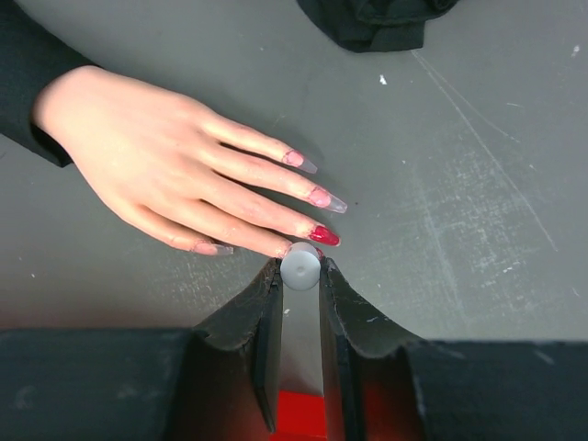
the point at x=528, y=321 depth (from camera): 22.8 centimeters
the point at x=343, y=322 z-depth: 8.3 centimeters
the point at x=503, y=167 depth estimate: 22.0 centimeters
the point at x=207, y=156 distance to camera: 20.2 centimeters
